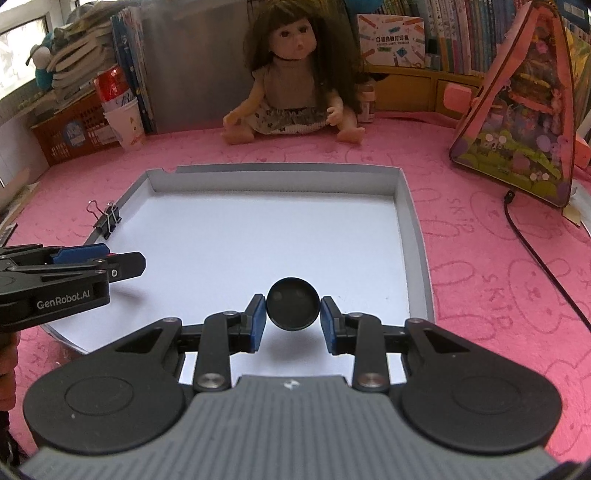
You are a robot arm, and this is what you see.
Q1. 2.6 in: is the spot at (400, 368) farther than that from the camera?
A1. yes

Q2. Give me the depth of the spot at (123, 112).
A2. around 16.4 in

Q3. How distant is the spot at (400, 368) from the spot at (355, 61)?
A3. around 16.0 in

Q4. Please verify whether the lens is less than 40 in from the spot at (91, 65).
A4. yes

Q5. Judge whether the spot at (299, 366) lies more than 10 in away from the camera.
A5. no

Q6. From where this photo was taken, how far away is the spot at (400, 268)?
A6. around 8.2 in

